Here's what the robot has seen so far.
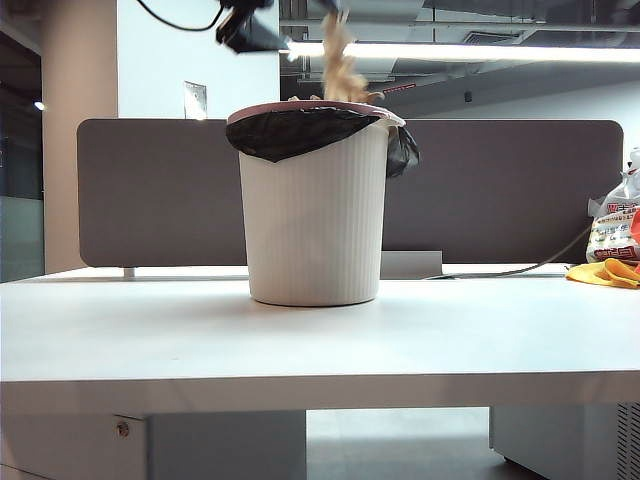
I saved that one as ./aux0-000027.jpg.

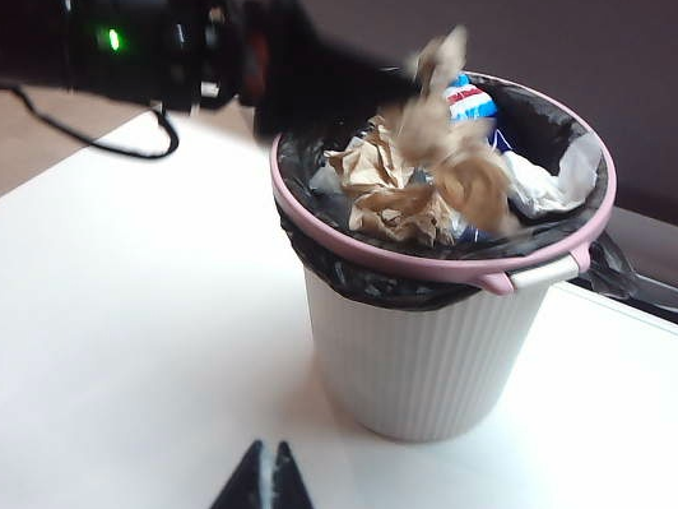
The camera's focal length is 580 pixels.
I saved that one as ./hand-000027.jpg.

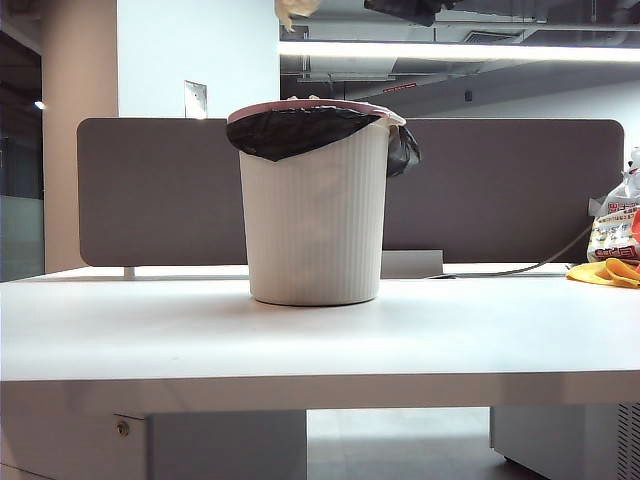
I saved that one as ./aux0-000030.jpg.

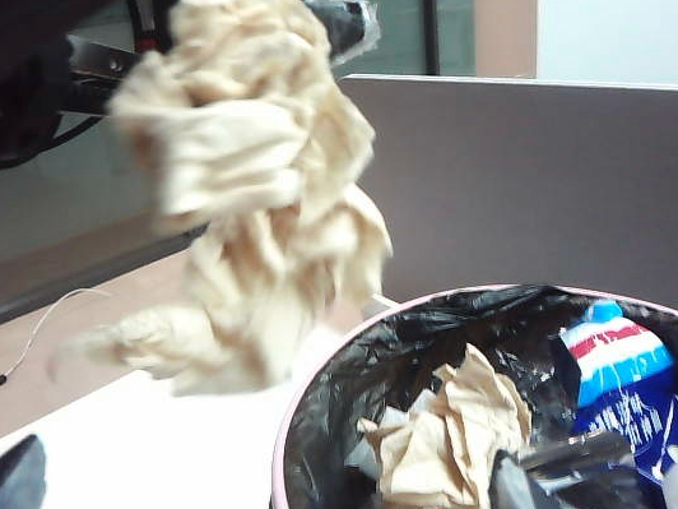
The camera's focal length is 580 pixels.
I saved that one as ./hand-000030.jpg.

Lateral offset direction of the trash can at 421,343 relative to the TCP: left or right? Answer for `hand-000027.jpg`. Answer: Right, I think.
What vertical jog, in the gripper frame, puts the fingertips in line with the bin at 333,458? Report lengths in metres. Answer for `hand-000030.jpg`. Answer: Shift 0.160 m down to line up.
